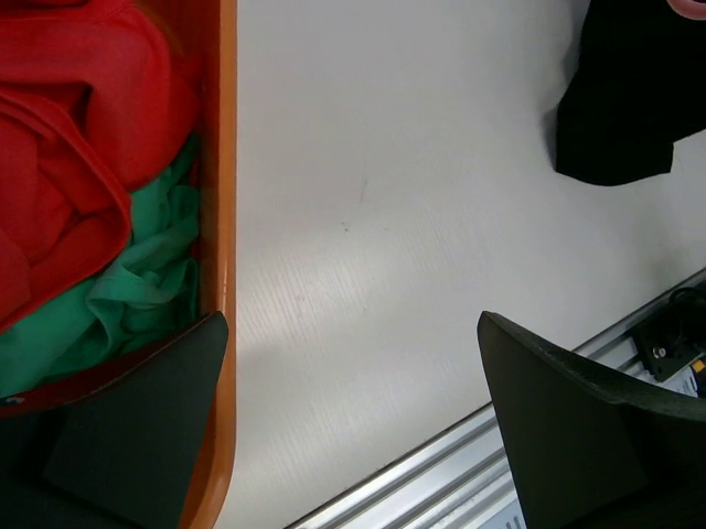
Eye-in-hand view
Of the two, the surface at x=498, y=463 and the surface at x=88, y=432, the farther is the surface at x=498, y=463.
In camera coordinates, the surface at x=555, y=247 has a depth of 47.1 cm.
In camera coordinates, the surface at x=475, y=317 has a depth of 42.0 cm.
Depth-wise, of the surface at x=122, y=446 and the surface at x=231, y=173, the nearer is the surface at x=122, y=446.
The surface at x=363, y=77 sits 41.1 cm from the camera.
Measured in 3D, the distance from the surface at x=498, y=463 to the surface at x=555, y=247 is 23.3 cm.
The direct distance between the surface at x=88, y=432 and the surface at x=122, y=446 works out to 1.3 cm.
